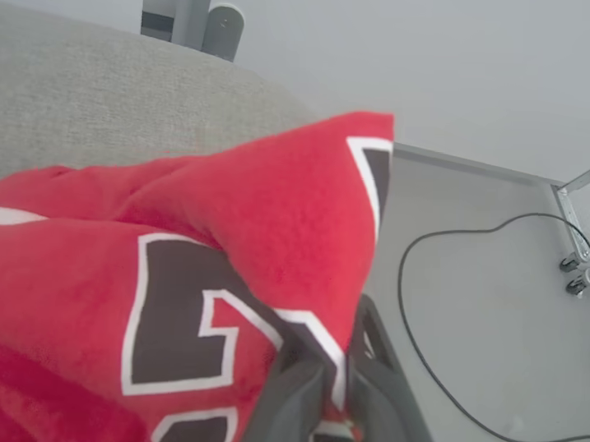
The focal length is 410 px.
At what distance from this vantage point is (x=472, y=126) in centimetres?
77.2

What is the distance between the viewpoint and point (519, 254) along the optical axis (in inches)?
33.89

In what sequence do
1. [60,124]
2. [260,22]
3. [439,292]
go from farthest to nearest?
[439,292]
[260,22]
[60,124]

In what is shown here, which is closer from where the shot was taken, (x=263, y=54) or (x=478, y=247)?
(x=263, y=54)

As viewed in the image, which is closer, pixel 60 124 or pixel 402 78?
pixel 60 124

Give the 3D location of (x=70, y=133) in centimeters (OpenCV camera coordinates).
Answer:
(-14.1, -5.5, 26.6)

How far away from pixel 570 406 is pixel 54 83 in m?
0.932

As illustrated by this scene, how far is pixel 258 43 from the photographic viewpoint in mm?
555

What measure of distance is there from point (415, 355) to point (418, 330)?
0.152ft

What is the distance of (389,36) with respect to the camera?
57.7 cm

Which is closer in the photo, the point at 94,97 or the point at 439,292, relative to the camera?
the point at 94,97

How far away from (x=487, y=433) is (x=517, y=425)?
7.4cm

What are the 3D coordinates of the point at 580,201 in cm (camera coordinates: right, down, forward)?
(76.7, -5.3, 101.8)

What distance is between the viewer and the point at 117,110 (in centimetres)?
29.1

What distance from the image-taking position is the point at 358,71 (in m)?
0.626

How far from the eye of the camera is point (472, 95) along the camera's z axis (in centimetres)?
70.1

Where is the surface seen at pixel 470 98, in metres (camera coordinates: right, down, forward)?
(0.316, -0.219, 0.707)

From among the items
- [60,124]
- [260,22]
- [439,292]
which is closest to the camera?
[60,124]

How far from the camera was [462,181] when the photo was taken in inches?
36.02

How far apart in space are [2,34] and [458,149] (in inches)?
30.43

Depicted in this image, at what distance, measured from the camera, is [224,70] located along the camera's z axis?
360mm

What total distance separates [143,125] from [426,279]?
0.604m

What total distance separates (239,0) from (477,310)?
0.660 meters
